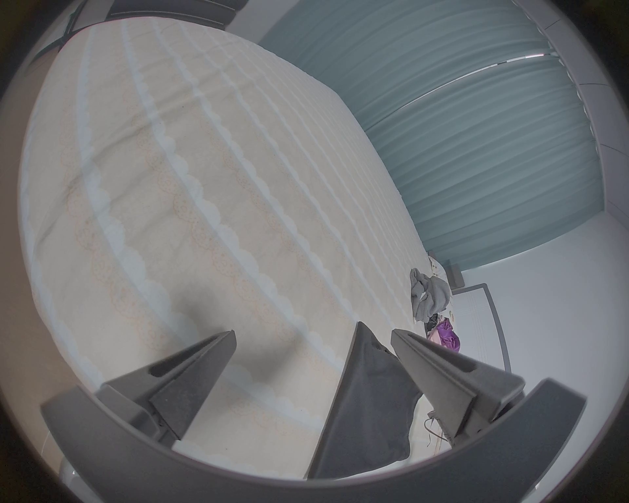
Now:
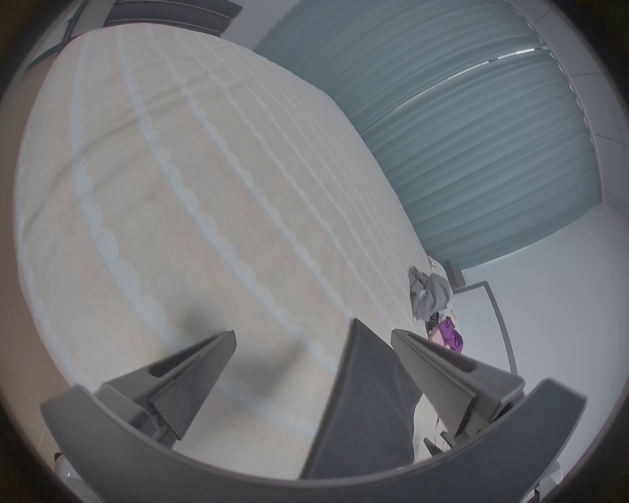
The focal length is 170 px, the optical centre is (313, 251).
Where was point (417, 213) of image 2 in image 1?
[420, 213]
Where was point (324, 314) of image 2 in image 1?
[335, 319]
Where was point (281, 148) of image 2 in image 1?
[293, 154]
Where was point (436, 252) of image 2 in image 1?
[436, 252]
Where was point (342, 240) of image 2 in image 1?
[351, 246]
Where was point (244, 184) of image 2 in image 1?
[261, 194]
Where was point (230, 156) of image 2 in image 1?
[246, 163]
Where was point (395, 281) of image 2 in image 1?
[398, 284]
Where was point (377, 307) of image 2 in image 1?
[381, 309]
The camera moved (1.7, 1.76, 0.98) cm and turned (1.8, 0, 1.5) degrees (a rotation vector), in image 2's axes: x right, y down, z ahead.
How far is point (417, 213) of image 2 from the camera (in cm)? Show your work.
Same point in image 1: (420, 213)
Lens distortion: too large to triangulate
Depth by eye: about 140.9 cm
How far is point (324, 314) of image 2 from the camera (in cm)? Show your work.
Same point in image 1: (335, 319)
Lens distortion: small
With the camera's turn undone = (335, 319) rotated by (-1.8, 0, -1.5) degrees = (337, 325)
Shift in x = 337 - 324 = 13 px
Pixels from centre = 337 - 313 = 24 px
Depth = (focal length * move right - pixels from centre * move ahead) / shift = (170 * 1.7 - 24 * 0.98) / 13 = (289 - 23.52) / 13 = 265.48 / 13 = 20.4 cm
